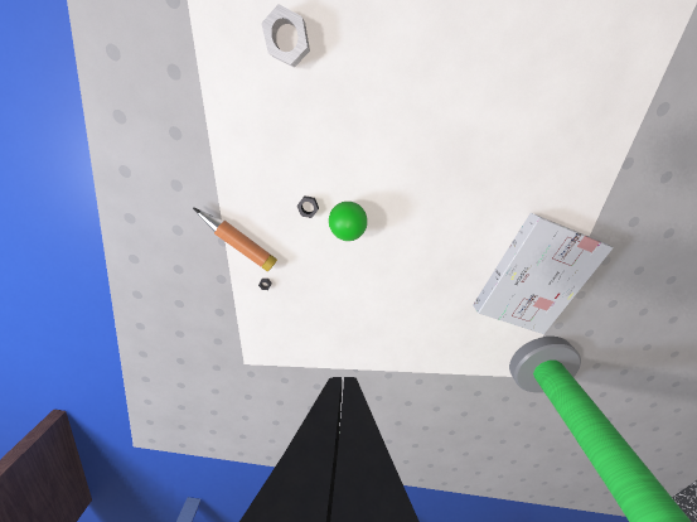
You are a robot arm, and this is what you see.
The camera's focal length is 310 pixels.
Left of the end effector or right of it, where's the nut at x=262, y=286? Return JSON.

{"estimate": "left"}

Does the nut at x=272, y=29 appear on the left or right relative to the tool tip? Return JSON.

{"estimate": "left"}

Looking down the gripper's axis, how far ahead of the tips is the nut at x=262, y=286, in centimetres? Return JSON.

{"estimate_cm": 23.8}

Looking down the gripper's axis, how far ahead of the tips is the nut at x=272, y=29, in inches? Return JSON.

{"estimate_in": 9.4}

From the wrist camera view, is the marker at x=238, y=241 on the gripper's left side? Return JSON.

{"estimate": true}

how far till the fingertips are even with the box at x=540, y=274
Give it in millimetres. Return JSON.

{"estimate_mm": 227}

